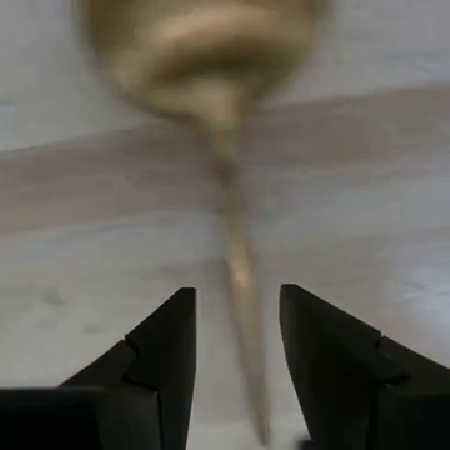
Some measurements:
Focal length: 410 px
What about the gold ladle seen at (196, 56), within 4 in of the jaw tips?
yes
